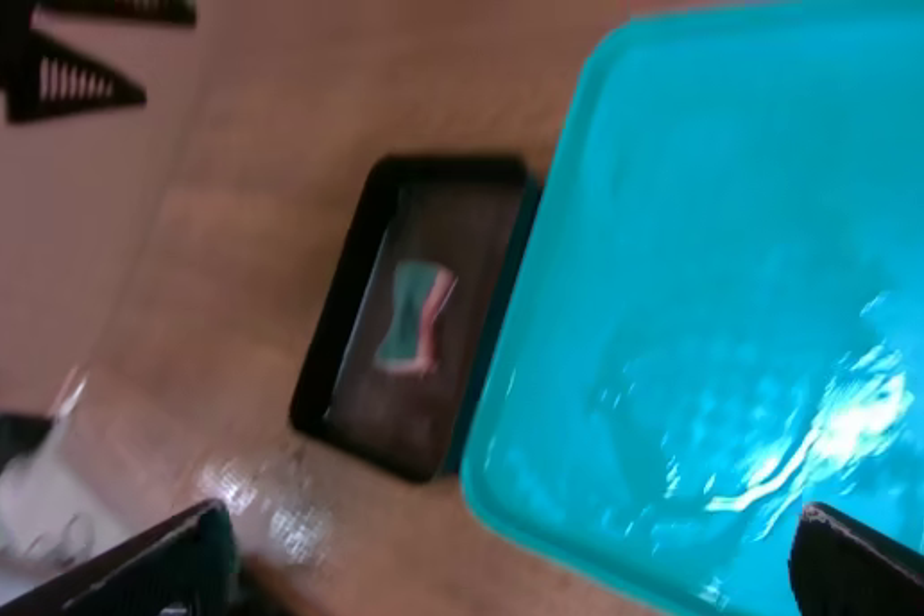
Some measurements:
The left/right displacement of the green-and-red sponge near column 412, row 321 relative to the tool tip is nine centimetres left.
